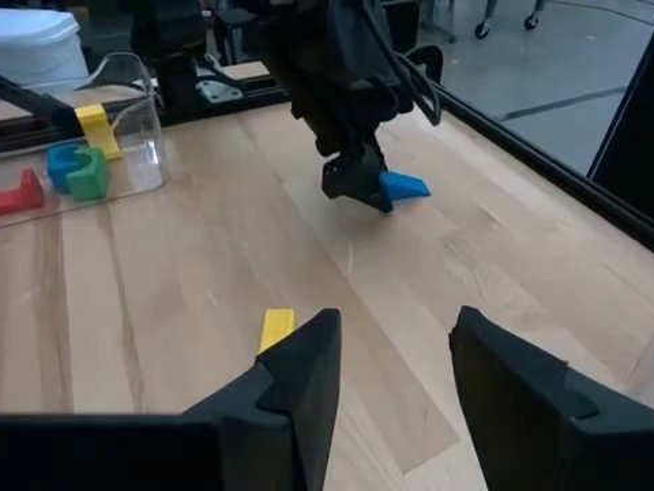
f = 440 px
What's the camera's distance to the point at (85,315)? Close to 398 mm.
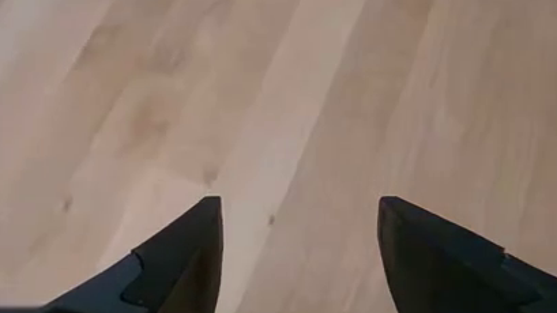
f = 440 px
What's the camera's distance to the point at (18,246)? Close to 280 mm.
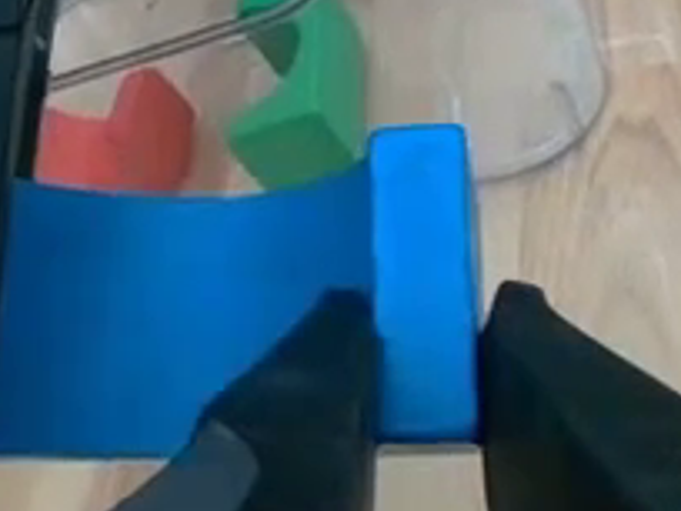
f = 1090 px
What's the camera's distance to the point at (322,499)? Close to 66 mm.
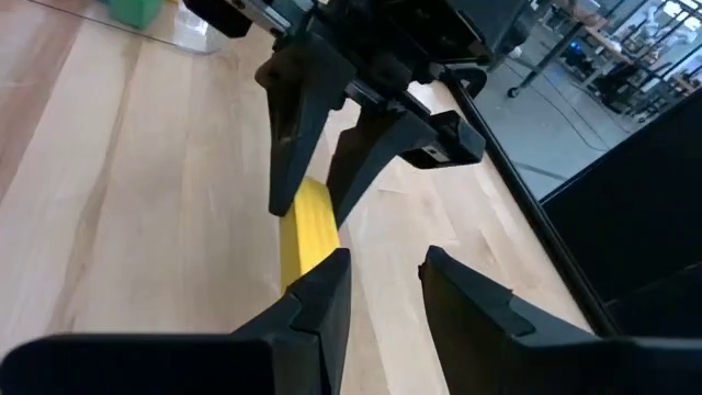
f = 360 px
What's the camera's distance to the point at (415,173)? Close to 438 mm.
